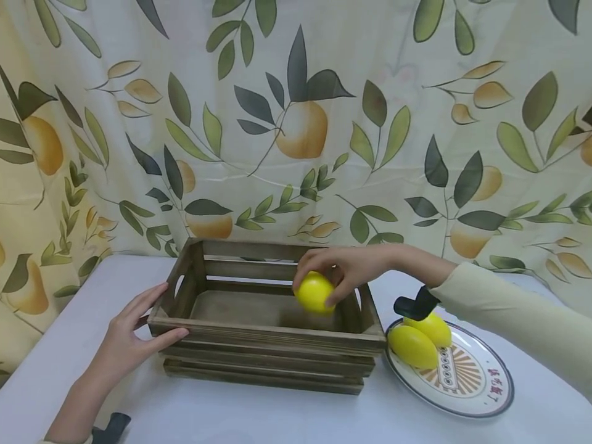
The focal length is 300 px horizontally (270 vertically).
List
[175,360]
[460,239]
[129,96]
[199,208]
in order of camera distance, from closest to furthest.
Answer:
[175,360] < [129,96] < [199,208] < [460,239]

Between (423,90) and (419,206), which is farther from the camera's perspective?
(419,206)

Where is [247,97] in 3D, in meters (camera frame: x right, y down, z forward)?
(-0.079, -0.227, 0.478)

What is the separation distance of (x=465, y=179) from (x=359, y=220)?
0.204 metres

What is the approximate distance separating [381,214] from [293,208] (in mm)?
180

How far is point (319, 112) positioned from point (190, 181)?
0.280m

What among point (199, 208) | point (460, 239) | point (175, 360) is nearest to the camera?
point (175, 360)

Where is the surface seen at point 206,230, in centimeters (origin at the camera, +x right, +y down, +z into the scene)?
(-20.0, 2.2, 64.2)

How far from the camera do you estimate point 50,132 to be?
471 millimetres

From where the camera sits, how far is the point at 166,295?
16.01 inches

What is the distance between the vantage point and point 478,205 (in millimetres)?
635

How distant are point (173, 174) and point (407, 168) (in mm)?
448

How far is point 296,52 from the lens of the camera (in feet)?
1.497

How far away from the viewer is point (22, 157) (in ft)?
1.268

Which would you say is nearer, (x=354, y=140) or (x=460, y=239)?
(x=354, y=140)

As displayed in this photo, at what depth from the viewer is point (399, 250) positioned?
0.391m

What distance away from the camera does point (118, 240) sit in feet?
2.148

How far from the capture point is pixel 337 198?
2.045 ft

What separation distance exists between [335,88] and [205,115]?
21.6cm

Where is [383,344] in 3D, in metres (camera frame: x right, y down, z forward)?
(0.103, 0.163, 0.377)

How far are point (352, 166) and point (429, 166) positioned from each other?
132 millimetres

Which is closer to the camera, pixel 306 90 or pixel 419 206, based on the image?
pixel 306 90

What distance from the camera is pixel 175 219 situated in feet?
2.124
